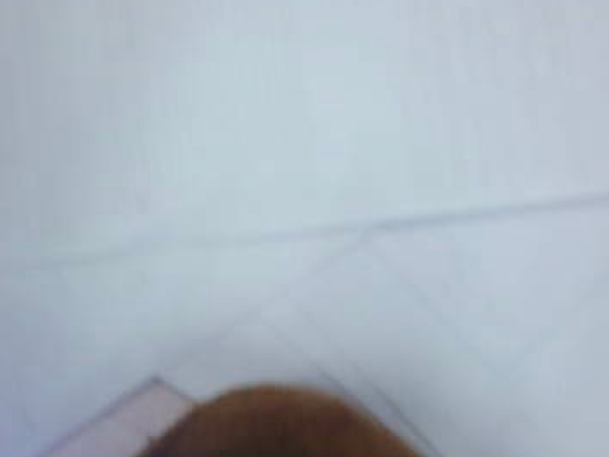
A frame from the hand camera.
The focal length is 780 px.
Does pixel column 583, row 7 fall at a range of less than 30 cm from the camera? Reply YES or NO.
YES
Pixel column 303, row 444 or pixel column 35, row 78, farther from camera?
pixel column 35, row 78
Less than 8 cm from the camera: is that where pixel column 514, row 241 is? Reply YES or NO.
NO
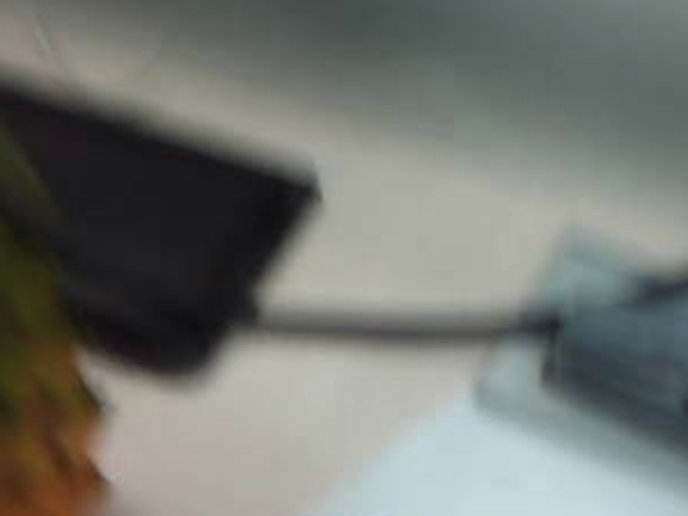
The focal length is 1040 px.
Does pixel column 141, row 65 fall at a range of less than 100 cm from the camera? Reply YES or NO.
YES
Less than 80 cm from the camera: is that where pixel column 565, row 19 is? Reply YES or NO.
YES
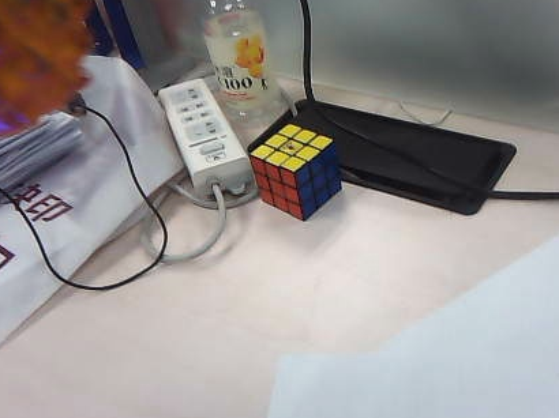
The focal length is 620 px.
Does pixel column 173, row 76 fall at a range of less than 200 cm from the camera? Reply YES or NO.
YES
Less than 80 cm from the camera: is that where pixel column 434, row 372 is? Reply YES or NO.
YES
